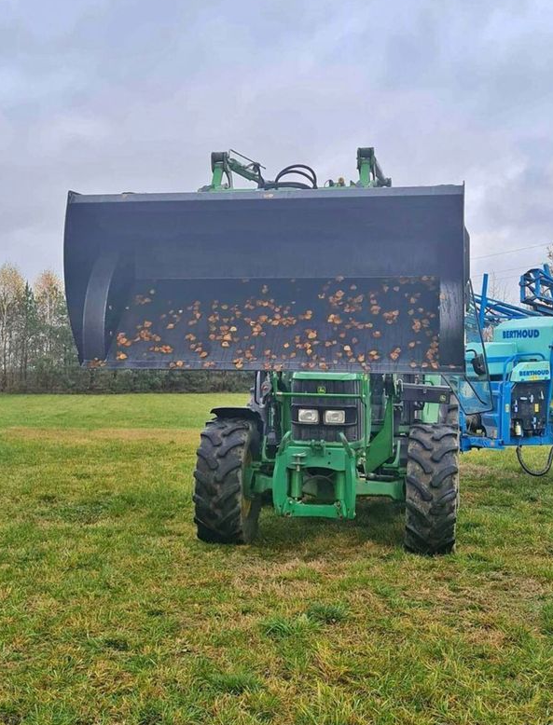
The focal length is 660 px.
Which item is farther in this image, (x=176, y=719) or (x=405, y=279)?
(x=405, y=279)

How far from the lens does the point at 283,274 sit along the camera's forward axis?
17.9 ft

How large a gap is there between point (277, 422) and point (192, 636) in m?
2.17

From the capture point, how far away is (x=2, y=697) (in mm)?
2976

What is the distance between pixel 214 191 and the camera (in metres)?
5.42

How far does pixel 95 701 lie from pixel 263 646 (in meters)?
0.89

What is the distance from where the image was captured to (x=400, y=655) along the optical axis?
130 inches

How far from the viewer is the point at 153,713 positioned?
2.84 metres

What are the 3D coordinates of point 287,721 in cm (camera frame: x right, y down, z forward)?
(5, 149, 278)

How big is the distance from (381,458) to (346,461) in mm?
831

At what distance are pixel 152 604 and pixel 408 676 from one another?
1634 mm

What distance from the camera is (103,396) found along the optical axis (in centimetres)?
3430

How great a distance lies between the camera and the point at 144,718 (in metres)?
2.81

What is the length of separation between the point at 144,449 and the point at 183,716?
899 cm

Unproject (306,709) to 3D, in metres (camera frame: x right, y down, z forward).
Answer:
(0.13, 1.47, 2.83)

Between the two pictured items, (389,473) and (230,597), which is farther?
(389,473)

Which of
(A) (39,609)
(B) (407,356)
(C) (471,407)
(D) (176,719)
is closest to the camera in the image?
(D) (176,719)

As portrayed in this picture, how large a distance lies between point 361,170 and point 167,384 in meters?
32.0

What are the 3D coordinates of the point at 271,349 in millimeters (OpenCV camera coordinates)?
(-35, -99, 5096)

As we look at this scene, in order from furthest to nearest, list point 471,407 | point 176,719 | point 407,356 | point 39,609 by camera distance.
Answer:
1. point 471,407
2. point 407,356
3. point 39,609
4. point 176,719

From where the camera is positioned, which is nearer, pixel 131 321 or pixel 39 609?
pixel 39 609

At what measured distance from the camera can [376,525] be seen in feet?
19.1

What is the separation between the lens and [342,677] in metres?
3.13
